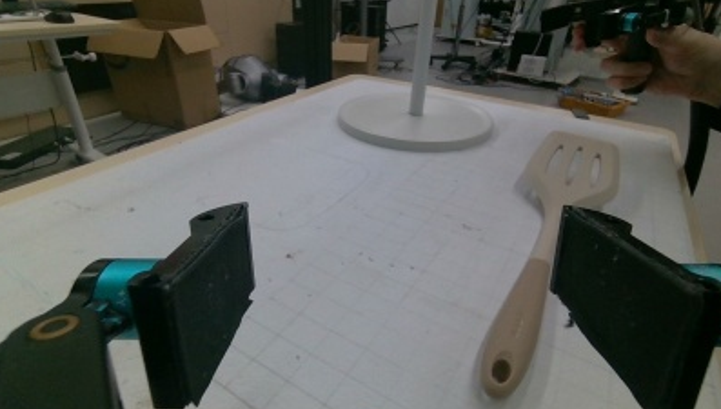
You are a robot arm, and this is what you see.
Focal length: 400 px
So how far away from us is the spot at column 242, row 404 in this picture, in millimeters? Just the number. 189
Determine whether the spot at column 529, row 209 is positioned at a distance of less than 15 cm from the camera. no
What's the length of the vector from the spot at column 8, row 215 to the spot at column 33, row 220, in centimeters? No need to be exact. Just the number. 3
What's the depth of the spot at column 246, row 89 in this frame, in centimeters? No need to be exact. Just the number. 249
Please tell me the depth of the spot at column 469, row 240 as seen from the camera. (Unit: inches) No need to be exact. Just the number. 12
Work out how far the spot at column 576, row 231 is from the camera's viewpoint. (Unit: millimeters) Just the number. 92
